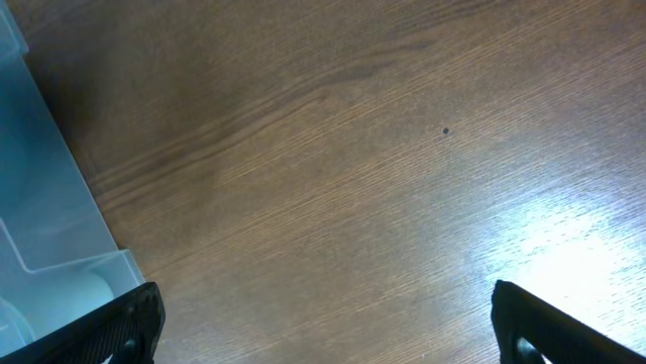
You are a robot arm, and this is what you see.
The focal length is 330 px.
**Guess how far the container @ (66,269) is from the lens. Measure in cm.**
Approx. 26.4 centimetres.

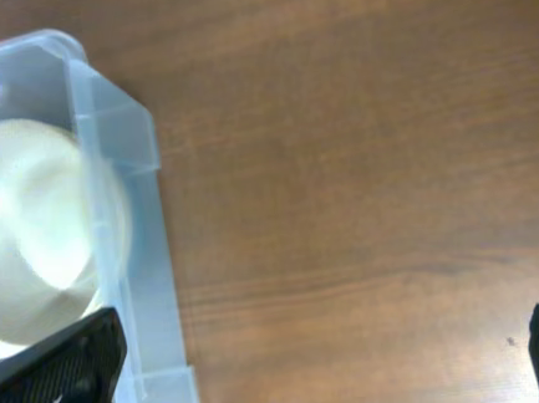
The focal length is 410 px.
**Guess how far the container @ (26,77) is from the lens. Measure in cm.**
Approx. 34.5 centimetres.

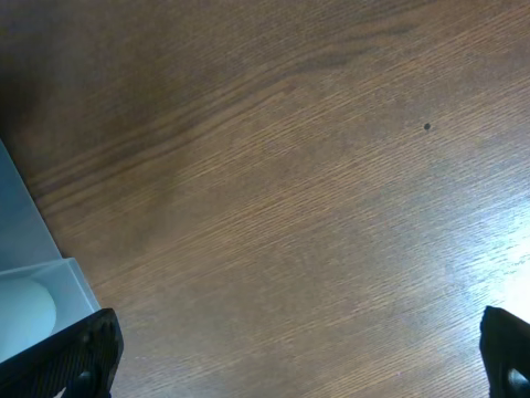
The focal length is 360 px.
**Guess how far the container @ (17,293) is from the lens. Measure in cm.**
Approx. 26.0 centimetres.

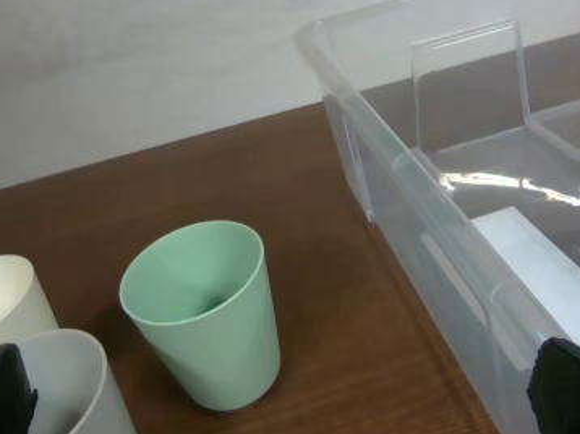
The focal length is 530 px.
**Guess how far the green cup is from the lens. Measure in cm.**
Approx. 31.5 centimetres.

